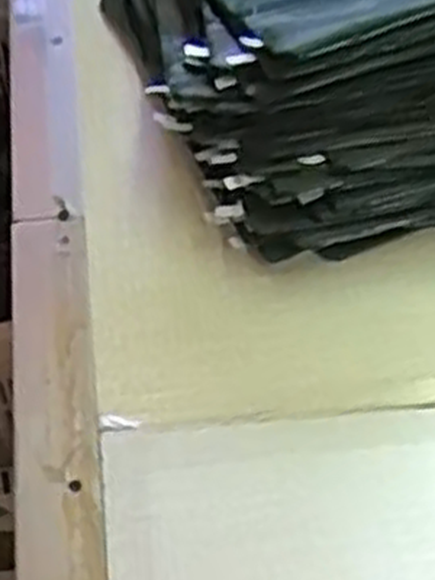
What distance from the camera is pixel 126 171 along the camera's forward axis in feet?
2.287

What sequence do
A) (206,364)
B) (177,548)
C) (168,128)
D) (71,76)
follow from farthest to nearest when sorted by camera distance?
(71,76), (168,128), (206,364), (177,548)

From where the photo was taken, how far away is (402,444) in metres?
0.571

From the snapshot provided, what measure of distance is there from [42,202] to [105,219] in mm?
44

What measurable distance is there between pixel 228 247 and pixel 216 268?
0.016 m

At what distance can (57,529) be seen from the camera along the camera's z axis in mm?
527

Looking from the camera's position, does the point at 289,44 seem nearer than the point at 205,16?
Yes

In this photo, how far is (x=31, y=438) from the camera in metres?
0.576

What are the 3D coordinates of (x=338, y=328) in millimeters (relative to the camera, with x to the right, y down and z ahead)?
(76, 25, 613)

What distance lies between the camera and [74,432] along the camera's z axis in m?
0.569

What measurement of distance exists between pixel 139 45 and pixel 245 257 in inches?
8.79

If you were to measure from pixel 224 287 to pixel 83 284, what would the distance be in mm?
92

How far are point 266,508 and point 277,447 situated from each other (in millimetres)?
39

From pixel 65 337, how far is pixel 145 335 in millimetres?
50

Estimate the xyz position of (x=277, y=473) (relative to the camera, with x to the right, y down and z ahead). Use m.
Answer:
(0.035, 0.107, 0.556)

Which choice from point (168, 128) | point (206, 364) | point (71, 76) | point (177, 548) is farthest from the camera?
point (71, 76)

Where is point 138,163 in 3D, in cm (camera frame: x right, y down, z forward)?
(-5.5, -8.6, 69.9)

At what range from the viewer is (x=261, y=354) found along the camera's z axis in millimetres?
603

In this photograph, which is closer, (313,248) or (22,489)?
(22,489)

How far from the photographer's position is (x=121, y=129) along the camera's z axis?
0.733 metres

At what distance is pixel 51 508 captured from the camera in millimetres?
536

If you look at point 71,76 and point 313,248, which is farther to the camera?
point 71,76

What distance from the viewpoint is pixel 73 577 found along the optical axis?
1.664 ft
